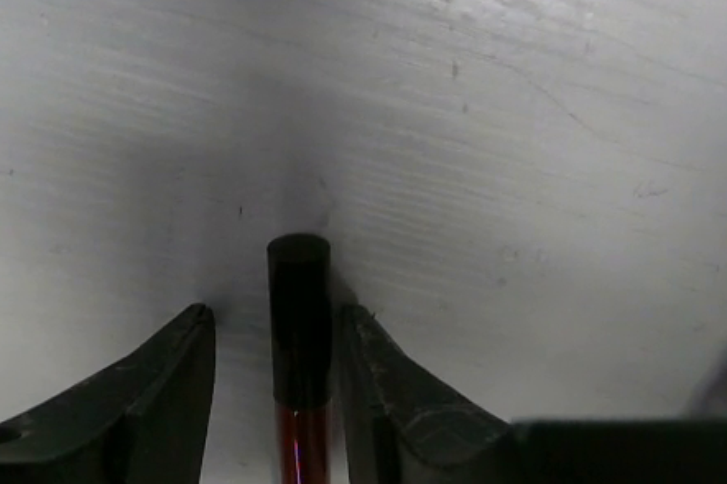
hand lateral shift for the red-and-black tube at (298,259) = 5 mm to the right
